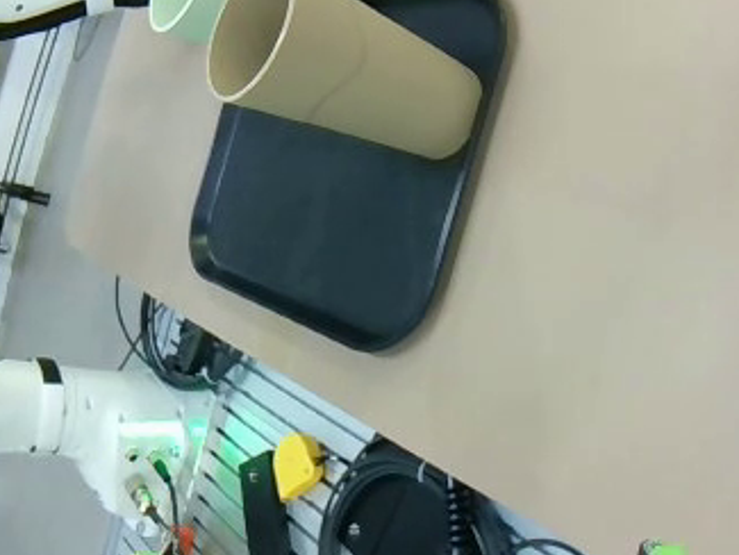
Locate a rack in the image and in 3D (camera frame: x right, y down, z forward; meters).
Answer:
(358, 201), at (-0.008, -0.055, 0.593)

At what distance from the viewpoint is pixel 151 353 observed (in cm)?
103.7

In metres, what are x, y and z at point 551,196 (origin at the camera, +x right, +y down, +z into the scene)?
(0.104, -0.047, 0.461)

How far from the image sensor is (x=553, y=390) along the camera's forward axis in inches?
17.15

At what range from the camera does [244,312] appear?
0.684 meters

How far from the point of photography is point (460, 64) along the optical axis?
0.509 metres

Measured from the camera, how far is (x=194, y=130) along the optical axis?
0.825 metres

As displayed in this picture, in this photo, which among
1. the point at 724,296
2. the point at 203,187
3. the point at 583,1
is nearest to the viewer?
the point at 724,296

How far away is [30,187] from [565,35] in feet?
13.595

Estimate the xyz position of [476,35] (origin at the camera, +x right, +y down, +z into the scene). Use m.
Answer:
(0.070, -0.163, 0.529)

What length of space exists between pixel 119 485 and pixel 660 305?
2.519 feet

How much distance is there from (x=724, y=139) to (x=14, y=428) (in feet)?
2.657

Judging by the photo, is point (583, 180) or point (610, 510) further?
point (583, 180)

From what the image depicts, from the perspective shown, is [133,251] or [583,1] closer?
[583,1]

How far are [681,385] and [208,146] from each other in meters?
0.554

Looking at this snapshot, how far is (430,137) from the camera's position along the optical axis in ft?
1.662

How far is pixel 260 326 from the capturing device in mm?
660

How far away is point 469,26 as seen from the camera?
0.536 meters
